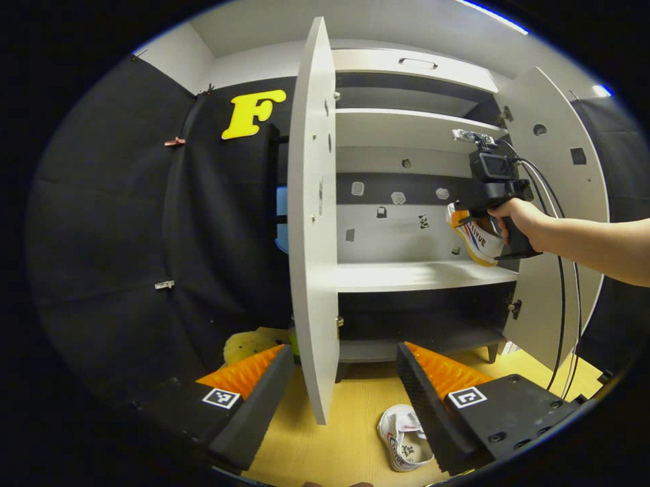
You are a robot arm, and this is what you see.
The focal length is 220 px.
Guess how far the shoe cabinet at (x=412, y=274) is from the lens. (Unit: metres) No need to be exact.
0.48 m.
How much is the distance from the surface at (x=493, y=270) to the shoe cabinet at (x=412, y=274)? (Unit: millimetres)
Around 239 mm, point to point.
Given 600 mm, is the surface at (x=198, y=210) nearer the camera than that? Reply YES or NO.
NO.
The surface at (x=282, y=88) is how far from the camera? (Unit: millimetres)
772 mm or so.
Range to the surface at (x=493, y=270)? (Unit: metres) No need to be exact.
Its depth is about 0.44 m.
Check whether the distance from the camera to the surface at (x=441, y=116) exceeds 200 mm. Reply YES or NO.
YES.
